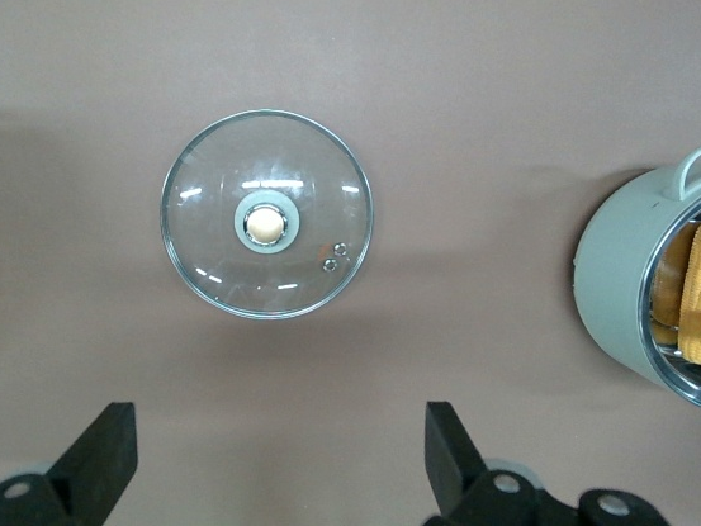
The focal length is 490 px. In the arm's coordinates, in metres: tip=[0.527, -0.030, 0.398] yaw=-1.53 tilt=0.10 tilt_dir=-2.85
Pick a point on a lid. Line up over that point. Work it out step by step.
Lid: pixel (268, 216)
Spot straight below the gripper: (295, 222)
Offset right in the image ≈ -0.028 m
Offset up in the image ≈ 0.010 m
Image right, in the arm's axes = (cos(yaw), sin(yaw)) = (cos(-1.53), sin(-1.53)) = (0.041, -0.999)
Image up, in the arm's axes = (-sin(yaw), cos(yaw)) = (0.999, 0.041)
Move = offset right × image right + offset up × image up = -0.028 × (0.041, -0.999) + 0.010 × (0.999, 0.041) = (0.009, 0.028) m
New position = tip + move = (0.527, -0.030) + (0.009, 0.028) = (0.536, -0.002) m
Length of the move = √(0.009² + 0.028²) = 0.029 m
Lined up already (within 0.02 m)? 0.029 ≥ 0.02, so no
